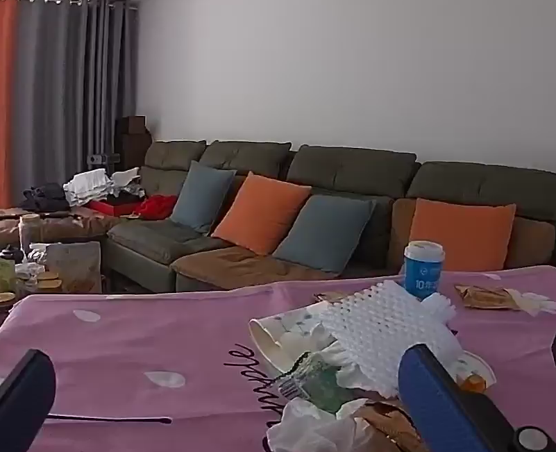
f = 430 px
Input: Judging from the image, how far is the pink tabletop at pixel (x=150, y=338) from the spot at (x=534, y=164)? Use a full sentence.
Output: The distance of the pink tabletop at pixel (x=150, y=338) from the spot at (x=534, y=164) is about 1.81 metres.
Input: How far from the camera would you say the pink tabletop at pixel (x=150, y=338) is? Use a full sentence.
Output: The pink tabletop at pixel (x=150, y=338) sits 0.42 metres from the camera.
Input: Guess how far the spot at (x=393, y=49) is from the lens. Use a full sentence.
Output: From the look of it, the spot at (x=393, y=49) is 2.07 metres from the camera.
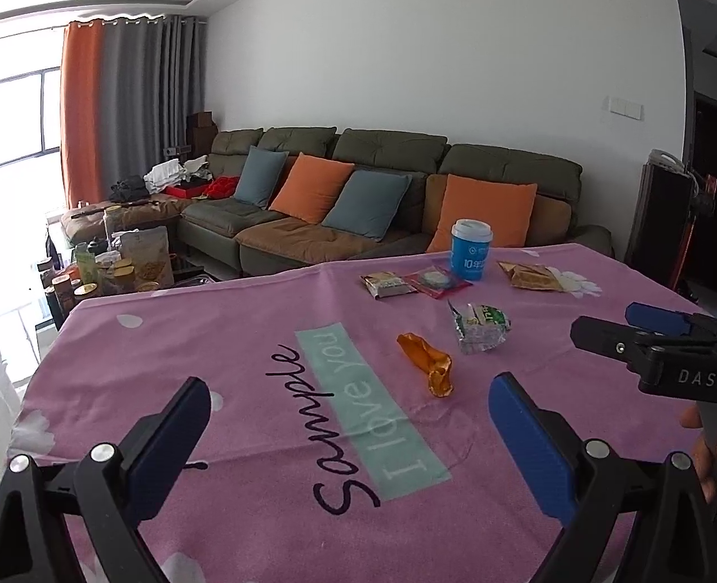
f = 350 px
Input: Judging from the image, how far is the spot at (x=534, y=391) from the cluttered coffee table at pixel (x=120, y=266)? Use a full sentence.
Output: The distance of the spot at (x=534, y=391) from the cluttered coffee table at pixel (x=120, y=266) is about 1.08 metres.
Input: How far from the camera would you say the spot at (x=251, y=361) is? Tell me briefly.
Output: The spot at (x=251, y=361) sits 0.29 metres from the camera.
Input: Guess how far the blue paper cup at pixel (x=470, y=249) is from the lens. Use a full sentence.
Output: From the look of it, the blue paper cup at pixel (x=470, y=249) is 0.46 metres from the camera.
